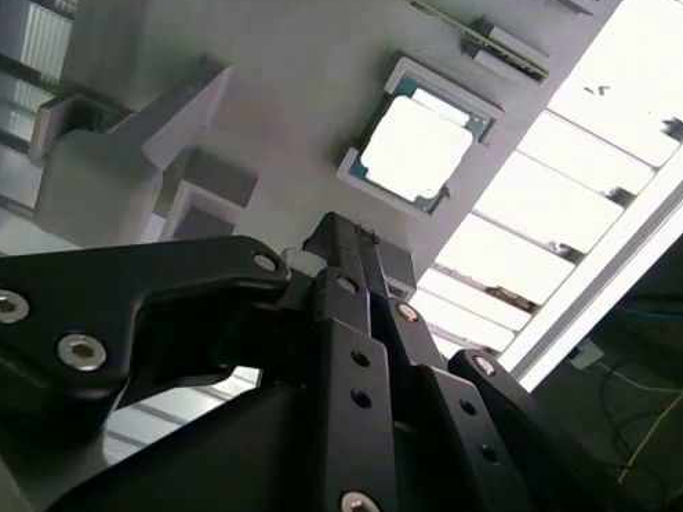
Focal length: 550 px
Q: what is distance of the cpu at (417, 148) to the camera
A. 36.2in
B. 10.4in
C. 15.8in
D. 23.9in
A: B
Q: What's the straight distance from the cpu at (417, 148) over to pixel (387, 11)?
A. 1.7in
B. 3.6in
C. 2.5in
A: C
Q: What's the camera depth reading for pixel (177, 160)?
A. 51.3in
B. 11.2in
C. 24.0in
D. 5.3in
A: B
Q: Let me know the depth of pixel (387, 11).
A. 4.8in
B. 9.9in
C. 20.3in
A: B
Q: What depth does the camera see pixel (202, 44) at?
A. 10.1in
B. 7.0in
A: A
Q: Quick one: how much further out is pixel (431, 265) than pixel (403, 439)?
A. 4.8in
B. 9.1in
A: B
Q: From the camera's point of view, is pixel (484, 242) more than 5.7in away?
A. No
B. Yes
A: B
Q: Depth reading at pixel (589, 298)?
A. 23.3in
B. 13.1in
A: B
